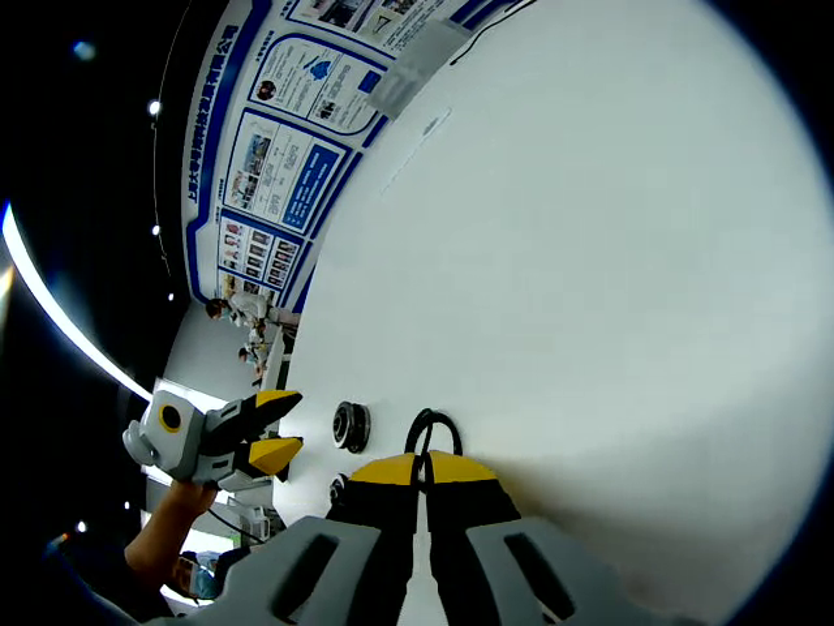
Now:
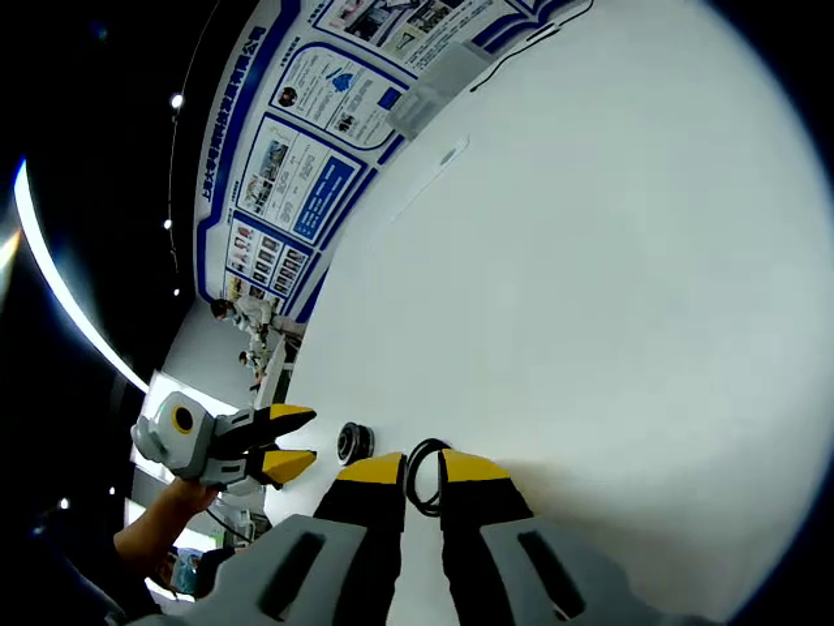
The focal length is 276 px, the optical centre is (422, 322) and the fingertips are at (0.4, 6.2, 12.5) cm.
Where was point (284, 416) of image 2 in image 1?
[269, 402]
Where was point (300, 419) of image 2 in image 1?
[286, 404]
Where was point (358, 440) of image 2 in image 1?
[353, 419]
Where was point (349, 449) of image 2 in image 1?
[344, 430]
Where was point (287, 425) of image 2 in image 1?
[273, 412]
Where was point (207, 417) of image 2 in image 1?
[197, 414]
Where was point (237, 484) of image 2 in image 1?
[227, 479]
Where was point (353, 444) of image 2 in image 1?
[348, 424]
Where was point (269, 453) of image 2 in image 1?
[255, 443]
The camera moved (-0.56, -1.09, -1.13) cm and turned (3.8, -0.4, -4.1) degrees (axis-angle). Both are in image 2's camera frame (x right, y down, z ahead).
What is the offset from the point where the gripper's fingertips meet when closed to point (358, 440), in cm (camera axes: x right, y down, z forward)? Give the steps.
Same point in image 1: (353, 419)
Lens distortion: small
Without the rotation = (353, 419) rotated by (-3.8, 0.4, 4.1) degrees = (346, 435)
Shift in x = 346 − 358 = -12 px
Pixels from centre = 346 − 422 = -76 px
Depth = (focal length × move right − pixels from centre × move ahead) ÷ shift = (276 × (-0.56) − (-76) × (-1.13)) ÷ (-12) = (-154.56 − 85.88) ÷ (-12) = -240.44 ÷ (-12) = 20.0 cm
Right of the camera ≈ -5.1 cm
Down from the camera ≈ 9.3 cm
Offset = (right, down, depth) − fingertips = (-5.1, 9.3, 20.0) − (0.4, 6.2, 12.5) = (-5.5, 3.1, 7.5) cm
Between the fingers? no
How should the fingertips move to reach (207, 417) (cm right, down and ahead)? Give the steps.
Same point in image 1: (197, 414)
Lens distortion: too large to triangulate
Estimated depth ≈ 20.2 cm
Right of the camera ≈ -21.5 cm
Down from the camera ≈ 9.6 cm
Offset = (right, down, depth) − fingertips = (-21.5, 9.6, 20.2) − (0.4, 6.2, 12.5) = (-21.9, 3.4, 7.7) cm
Between the fingers? no
